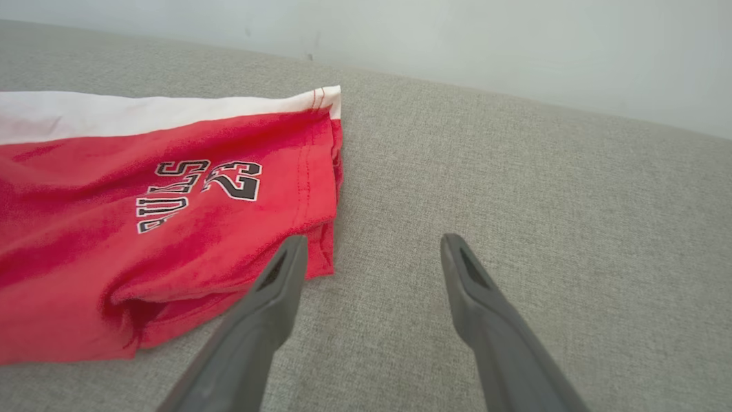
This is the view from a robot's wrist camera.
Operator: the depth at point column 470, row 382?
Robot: 13.5 cm
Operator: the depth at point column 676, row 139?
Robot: 24.5 cm
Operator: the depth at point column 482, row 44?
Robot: 38.0 cm
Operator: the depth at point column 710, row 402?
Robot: 12.9 cm
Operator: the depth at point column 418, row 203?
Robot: 19.0 cm
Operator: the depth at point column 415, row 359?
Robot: 14.0 cm
